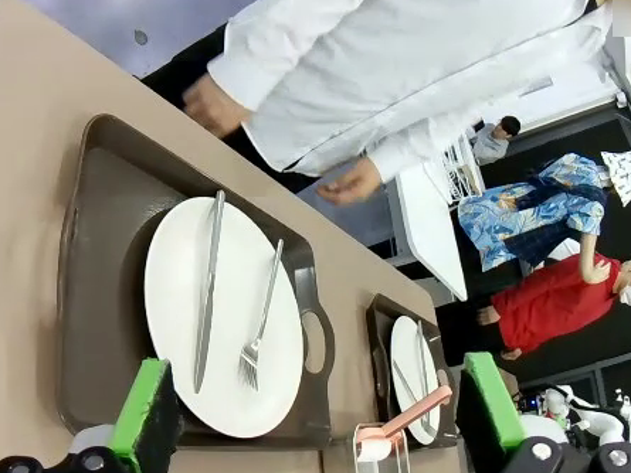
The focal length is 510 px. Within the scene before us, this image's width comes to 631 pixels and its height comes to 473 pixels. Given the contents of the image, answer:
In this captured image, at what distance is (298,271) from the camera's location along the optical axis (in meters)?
0.69

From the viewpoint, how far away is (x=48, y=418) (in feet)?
1.06

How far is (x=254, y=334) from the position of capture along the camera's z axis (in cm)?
56.5

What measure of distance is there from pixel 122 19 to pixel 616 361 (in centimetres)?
475.7

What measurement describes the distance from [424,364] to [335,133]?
53.5 centimetres

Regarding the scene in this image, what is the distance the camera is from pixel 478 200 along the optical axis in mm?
2223

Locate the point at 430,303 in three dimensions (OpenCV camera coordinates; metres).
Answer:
(0.293, 0.172, 1.288)

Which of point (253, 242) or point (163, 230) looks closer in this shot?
point (163, 230)

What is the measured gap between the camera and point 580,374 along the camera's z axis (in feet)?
14.25

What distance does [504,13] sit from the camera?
24.40 inches

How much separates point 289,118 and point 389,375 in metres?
0.46

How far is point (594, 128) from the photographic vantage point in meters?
4.42

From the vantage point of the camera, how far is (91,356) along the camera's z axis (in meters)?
0.38

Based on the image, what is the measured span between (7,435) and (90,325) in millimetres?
119

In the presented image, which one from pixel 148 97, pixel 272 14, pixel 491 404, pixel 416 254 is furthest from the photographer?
pixel 416 254

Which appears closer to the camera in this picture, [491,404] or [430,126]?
[491,404]

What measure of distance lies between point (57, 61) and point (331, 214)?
2447mm

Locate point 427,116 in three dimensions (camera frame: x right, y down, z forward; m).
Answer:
(0.177, -0.189, 0.787)

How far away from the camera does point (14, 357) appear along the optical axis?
316 millimetres

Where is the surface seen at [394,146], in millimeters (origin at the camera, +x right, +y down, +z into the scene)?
(132, -149, 838)

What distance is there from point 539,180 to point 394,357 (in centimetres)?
152.3

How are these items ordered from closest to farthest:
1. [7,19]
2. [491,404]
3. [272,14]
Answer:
[491,404] → [7,19] → [272,14]

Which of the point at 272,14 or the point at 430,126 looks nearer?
the point at 272,14
